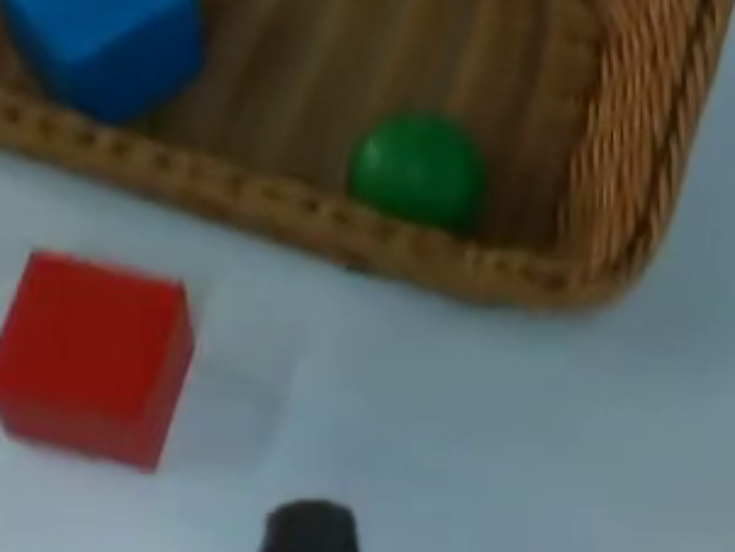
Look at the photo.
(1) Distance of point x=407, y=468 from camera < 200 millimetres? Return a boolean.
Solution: false
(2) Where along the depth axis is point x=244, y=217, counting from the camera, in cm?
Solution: Looks like 47.3 centimetres.
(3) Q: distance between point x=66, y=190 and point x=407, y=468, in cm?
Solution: I'd say 15.3 centimetres.
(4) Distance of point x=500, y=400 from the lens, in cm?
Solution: I'd estimate 48.9 centimetres.
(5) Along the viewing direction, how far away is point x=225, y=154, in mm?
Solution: Its depth is about 509 millimetres.
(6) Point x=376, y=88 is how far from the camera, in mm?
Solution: 525 millimetres or so.
